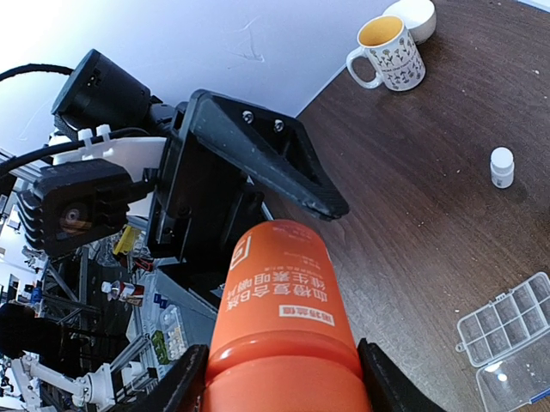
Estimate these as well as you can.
How far from the camera would you say the white bowl at <417, 15> is in centimetres?
45.4 cm
How far from the camera would you say the patterned mug at <388, 51> is in centimetres?
39.5 cm
How far from the camera would you say pixel <521, 176> is in centimetres?
29.9 cm
How far from the camera would you say the small white bottle at <500, 167> is in centimetres?
27.7 cm
How far from the camera would you say pixel <240, 396> is in centimetres?
5.8 cm
How far from the camera would you say pixel <140, 383> is in centimetres?
62.2 cm
What's the camera's distance to pixel <97, 17> in centimetres?
39.0 cm
